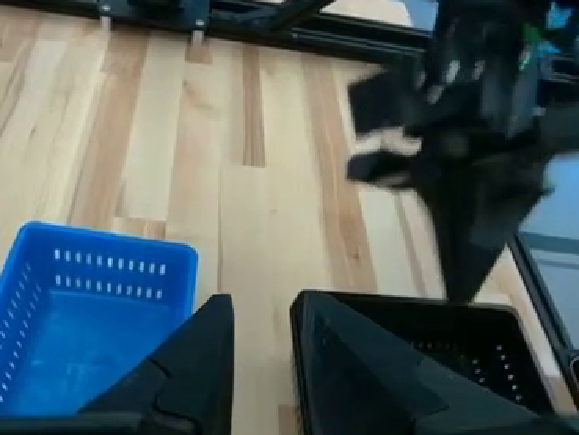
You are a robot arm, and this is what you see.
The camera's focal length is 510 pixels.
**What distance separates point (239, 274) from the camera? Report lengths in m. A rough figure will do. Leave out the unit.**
0.40

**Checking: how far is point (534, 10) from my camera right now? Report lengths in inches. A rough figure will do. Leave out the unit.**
12

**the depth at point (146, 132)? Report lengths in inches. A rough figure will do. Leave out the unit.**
19

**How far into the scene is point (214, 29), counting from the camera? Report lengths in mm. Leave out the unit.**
612

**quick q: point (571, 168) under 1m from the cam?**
nope

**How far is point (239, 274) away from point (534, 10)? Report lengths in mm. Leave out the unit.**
256

